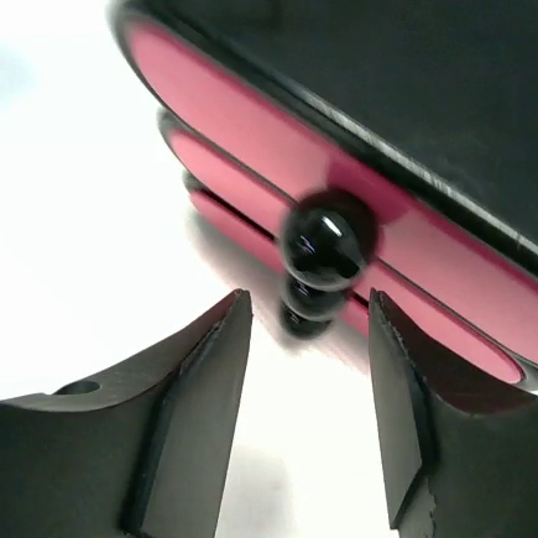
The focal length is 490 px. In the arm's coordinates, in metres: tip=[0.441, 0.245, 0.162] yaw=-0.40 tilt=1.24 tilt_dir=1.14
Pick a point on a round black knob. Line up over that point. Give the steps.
Round black knob: pixel (330, 231)
Going straight down, the gripper lands at: (295, 360)
Gap right in the image ≈ 0.005 m
Gap up in the image ≈ 0.016 m
Image right, in the arm's axes = (cos(yaw), sin(yaw)) = (cos(-0.40), sin(-0.40)) = (0.921, -0.389)
Image up, in the arm's axes = (-sin(yaw), cos(yaw)) = (0.389, 0.921)
Move = gap right · image right + gap up · image up = 0.005 · (0.921, -0.389) + 0.016 · (0.389, 0.921) = (0.011, 0.013) m
Target = tip + move = (0.441, 0.245) + (0.011, 0.013) = (0.452, 0.258) m
Distance to move = √(0.011² + 0.013²) = 0.017 m
Lined up before the move (within 0.02 m)? 0.017 < 0.02, so yes
